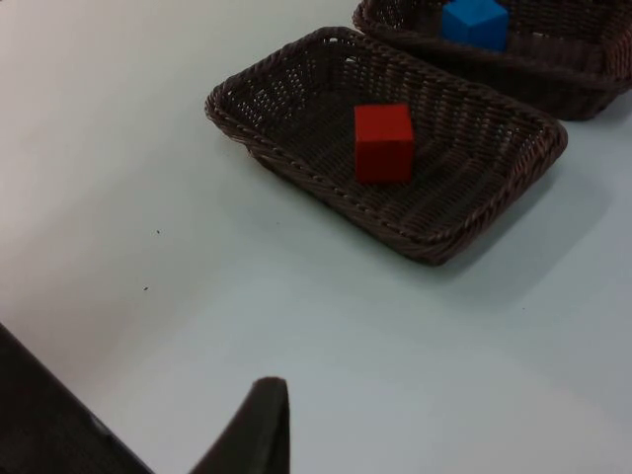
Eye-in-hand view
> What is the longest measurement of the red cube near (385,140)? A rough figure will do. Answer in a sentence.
I'd say 7 cm.
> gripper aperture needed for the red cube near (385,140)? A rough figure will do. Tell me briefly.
5 cm, roughly.
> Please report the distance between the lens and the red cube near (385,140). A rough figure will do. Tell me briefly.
Approximately 51 cm.
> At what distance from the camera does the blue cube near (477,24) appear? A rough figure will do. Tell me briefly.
Depth: 61 cm.
